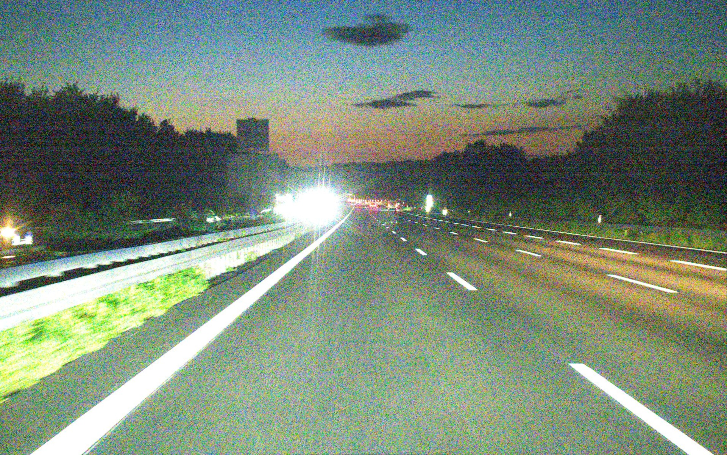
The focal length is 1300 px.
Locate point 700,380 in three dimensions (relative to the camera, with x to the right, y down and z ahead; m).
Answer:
(3.07, 1.41, 11.74)

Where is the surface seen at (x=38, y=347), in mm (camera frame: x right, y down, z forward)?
(-2897, 1112, 11650)

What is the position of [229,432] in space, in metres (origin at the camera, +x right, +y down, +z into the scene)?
(-0.89, 1.40, 8.75)

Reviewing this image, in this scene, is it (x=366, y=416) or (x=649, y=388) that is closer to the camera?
(x=366, y=416)

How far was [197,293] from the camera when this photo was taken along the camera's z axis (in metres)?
21.1

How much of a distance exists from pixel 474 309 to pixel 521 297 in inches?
121

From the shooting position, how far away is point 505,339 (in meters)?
15.1

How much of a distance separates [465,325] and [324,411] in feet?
24.5

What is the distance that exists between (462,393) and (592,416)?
1528 millimetres

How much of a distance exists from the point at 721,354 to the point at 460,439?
6.19 metres

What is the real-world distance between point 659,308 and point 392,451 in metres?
12.9

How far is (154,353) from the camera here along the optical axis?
1347 cm

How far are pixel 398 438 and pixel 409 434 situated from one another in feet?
0.58

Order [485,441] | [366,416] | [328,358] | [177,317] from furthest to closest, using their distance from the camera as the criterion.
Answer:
[177,317] > [328,358] > [366,416] > [485,441]

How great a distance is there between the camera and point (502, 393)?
35.5ft

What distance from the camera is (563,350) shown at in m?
14.1

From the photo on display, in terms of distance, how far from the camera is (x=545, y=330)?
16356mm

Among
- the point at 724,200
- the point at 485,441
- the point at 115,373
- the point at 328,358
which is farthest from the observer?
the point at 724,200

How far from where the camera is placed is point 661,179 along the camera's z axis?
73069mm

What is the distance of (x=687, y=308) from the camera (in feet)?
66.0

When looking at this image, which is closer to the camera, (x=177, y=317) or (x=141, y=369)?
(x=141, y=369)

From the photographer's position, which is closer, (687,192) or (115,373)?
(115,373)

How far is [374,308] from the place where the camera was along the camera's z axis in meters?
19.6
